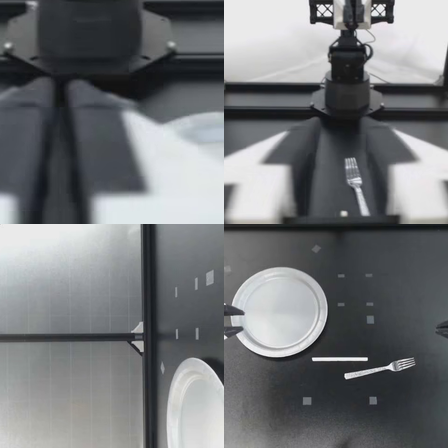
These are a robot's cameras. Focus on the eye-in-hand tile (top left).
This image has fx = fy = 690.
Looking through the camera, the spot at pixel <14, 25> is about 89 centimetres away.
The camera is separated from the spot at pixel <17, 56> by 81 centimetres.
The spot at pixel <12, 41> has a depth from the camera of 84 centimetres.
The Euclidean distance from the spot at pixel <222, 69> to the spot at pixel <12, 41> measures 25 centimetres.
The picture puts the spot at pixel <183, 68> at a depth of 81 centimetres.
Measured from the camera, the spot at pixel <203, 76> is 79 centimetres away.
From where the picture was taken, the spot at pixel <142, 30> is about 84 centimetres away.
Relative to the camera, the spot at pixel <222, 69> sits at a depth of 81 centimetres.
